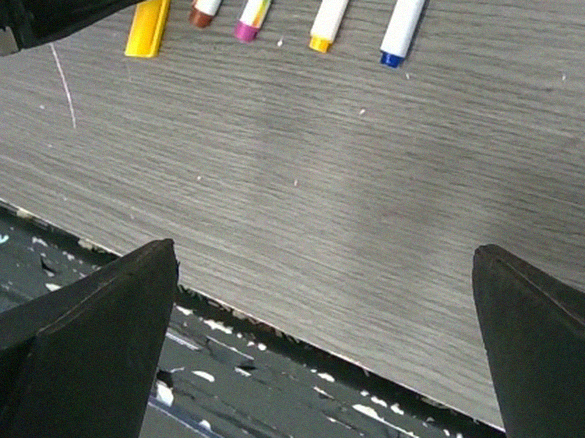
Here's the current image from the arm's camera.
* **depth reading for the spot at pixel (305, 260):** 10 inches
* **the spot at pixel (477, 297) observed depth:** 6 inches
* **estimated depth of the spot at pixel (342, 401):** 10 inches
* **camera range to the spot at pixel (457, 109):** 8 inches
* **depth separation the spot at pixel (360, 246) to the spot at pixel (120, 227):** 3 inches
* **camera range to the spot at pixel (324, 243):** 9 inches
